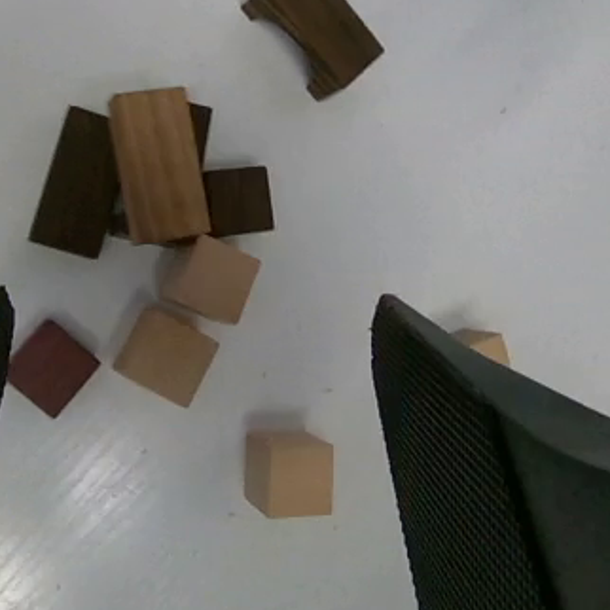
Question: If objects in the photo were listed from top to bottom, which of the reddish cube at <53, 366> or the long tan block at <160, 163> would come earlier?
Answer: the long tan block

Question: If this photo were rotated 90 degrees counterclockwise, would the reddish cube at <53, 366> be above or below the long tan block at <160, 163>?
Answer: below

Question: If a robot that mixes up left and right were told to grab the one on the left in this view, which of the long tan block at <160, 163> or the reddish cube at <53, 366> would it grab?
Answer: the long tan block

